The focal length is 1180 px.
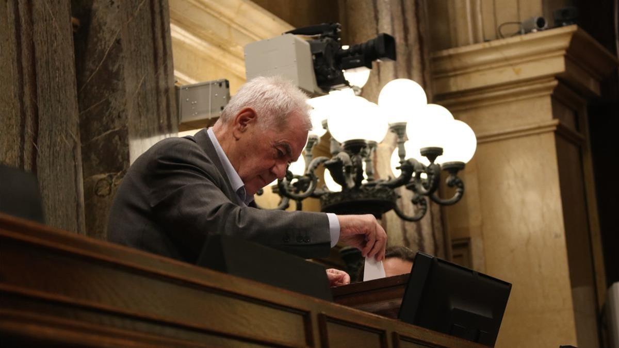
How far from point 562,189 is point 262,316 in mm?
7284

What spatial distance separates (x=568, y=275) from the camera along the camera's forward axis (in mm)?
9180

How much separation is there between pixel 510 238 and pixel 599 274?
99 centimetres

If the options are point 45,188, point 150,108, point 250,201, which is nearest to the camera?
point 250,201

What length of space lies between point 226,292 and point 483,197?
7.34 meters

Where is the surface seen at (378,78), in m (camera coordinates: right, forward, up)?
(0.52, 8.81, 0.72)

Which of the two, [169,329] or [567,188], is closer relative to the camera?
[169,329]

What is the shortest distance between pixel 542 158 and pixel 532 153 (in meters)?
0.10

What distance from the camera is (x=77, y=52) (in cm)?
599

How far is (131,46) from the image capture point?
230 inches

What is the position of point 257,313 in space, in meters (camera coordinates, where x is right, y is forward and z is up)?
(-0.11, 2.58, -0.30)

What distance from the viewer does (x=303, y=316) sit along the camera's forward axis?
2.73 m

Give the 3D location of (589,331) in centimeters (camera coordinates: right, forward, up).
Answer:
(226, 950, -127)

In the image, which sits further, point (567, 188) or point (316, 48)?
point (567, 188)

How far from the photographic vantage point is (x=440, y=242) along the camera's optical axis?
881cm

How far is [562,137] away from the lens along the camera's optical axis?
973 cm

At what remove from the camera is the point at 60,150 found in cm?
500

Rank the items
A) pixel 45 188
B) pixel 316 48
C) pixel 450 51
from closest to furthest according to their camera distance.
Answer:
pixel 45 188 < pixel 316 48 < pixel 450 51

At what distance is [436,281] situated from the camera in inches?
136

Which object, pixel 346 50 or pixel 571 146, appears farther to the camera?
pixel 571 146

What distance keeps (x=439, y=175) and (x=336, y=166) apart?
0.73 metres

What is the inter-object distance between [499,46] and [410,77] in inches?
39.9

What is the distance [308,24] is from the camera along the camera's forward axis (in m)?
9.98
